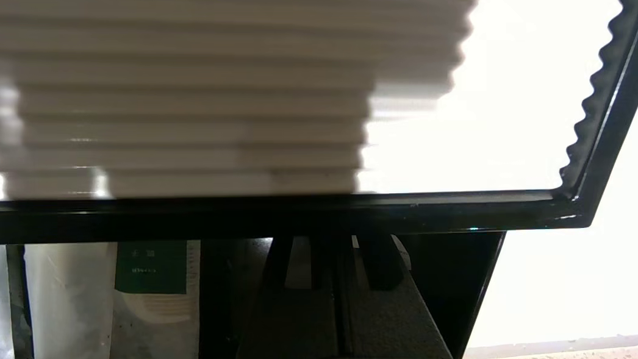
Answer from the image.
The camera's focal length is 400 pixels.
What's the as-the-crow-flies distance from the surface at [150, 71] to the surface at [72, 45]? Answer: about 12 millimetres
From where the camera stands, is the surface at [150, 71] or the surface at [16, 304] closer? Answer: the surface at [150, 71]
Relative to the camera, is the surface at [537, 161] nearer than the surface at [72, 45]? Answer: no
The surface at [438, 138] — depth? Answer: about 79 millimetres
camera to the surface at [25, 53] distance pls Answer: about 58 millimetres
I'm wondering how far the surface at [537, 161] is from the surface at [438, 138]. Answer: about 26 millimetres
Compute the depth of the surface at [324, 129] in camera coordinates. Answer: about 73 millimetres
